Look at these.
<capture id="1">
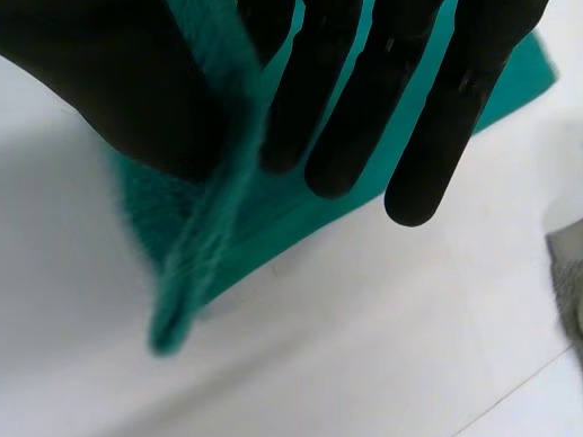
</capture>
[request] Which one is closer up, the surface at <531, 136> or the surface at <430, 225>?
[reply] The surface at <430, 225> is the nearer one.
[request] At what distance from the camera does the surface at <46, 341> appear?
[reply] The surface at <46, 341> sits about 17.7 cm away.
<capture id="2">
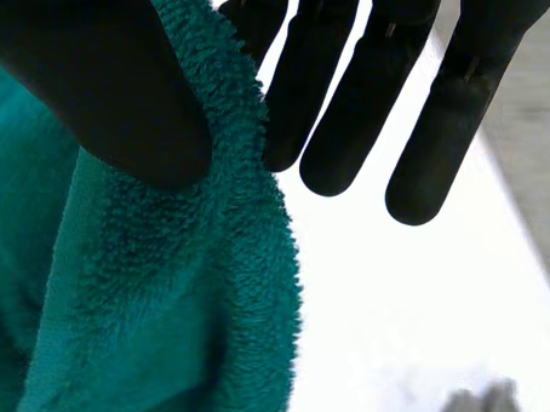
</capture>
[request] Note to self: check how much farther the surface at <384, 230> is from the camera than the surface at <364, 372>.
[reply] 9.0 cm.
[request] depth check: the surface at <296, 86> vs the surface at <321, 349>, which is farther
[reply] The surface at <321, 349> is further away.
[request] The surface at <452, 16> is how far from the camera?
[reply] Roughly 67.6 cm from the viewpoint.
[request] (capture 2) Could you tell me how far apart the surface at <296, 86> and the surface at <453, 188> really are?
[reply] About 46.5 cm apart.
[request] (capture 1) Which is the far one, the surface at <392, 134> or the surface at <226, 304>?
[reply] The surface at <392, 134> is deeper.
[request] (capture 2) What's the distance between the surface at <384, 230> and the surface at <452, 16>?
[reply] I get 41.1 cm.
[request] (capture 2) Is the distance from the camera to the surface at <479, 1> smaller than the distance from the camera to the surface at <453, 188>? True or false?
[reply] True
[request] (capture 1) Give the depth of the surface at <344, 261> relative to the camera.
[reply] About 22.4 cm.
